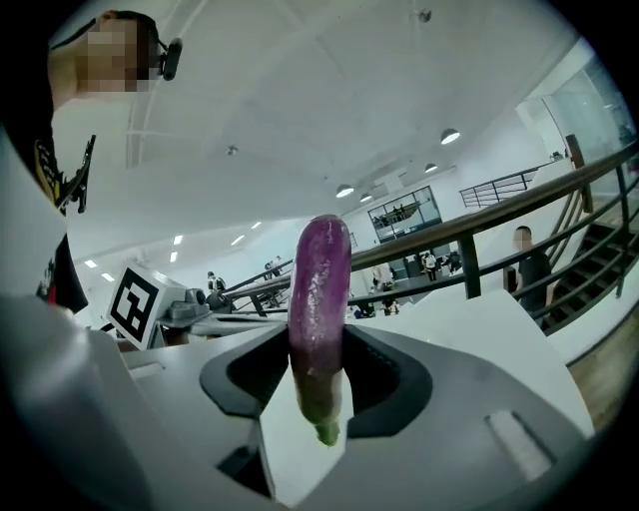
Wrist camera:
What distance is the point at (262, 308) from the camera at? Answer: 124.7 centimetres
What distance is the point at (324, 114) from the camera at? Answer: 248.7 centimetres
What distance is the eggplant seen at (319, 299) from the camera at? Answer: 10.3 centimetres
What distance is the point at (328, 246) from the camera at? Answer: 10.6 centimetres
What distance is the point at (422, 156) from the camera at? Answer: 498.2 centimetres
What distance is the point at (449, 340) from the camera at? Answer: 29.5 centimetres
